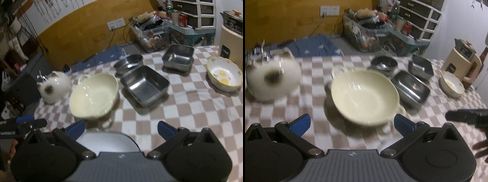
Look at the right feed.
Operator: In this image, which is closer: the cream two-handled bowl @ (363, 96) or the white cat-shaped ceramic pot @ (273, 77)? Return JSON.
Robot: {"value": "white cat-shaped ceramic pot"}
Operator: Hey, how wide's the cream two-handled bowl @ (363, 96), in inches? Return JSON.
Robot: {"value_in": 7.0}
